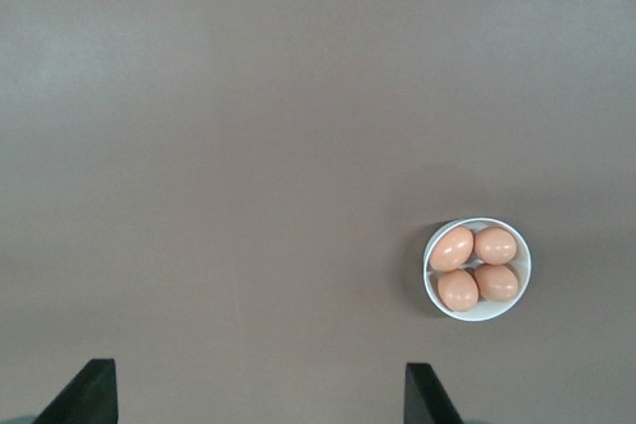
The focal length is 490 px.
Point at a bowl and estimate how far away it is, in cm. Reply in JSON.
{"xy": [487, 311], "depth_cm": 54.7}
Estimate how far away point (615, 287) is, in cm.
58.8
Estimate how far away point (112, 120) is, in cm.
55.3
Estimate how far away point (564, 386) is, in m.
0.610
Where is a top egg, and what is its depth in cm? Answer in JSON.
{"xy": [495, 245], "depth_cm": 53.0}
